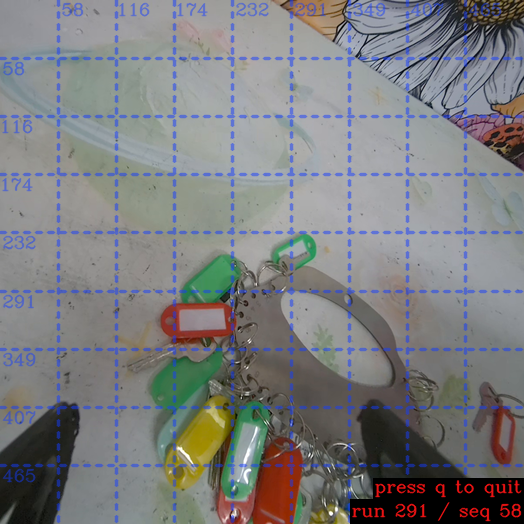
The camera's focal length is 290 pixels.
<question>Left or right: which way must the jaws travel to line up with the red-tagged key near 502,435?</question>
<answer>right</answer>
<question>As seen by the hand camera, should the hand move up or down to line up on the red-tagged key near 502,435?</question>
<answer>down</answer>
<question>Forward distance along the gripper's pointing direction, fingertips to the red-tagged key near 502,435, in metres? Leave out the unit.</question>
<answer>0.102</answer>
